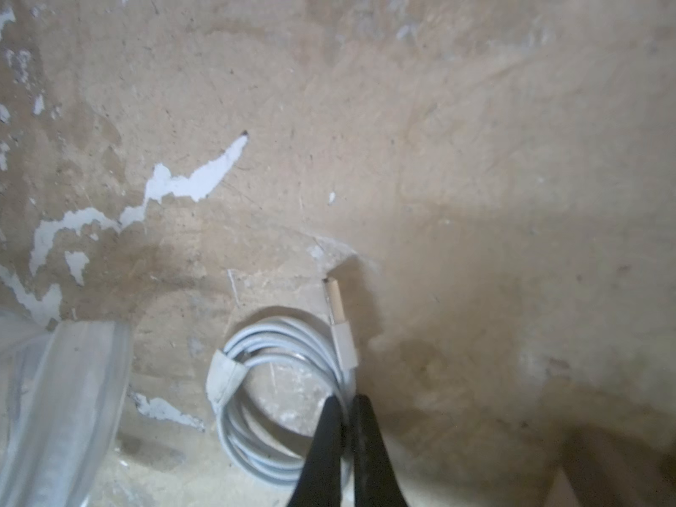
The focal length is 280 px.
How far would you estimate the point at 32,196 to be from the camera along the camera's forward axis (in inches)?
5.55

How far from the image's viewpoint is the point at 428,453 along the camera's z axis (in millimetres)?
95

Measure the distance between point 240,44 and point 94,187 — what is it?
8.9 cm

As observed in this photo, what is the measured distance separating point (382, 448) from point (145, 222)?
119 millimetres

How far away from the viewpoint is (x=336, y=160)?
9.2 cm

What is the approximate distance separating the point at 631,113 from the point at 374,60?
0.067 metres

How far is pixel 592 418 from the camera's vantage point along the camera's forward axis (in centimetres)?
7.8

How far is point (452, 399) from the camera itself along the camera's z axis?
0.090m

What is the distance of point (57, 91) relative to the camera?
12.7cm

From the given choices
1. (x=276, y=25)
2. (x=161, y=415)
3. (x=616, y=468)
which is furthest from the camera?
(x=161, y=415)

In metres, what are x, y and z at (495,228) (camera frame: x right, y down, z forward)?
(0.045, -0.007, 0.080)

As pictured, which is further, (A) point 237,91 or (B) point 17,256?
(B) point 17,256

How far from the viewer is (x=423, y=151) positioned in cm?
8.4

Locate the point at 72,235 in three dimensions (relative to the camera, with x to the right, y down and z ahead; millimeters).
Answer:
(-124, -8, 136)

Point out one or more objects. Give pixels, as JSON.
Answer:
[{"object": "coiled white cable", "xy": [247, 395]}]

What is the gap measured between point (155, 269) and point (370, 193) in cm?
9.7

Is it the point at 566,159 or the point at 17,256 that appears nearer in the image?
the point at 566,159

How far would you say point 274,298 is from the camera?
0.106 m
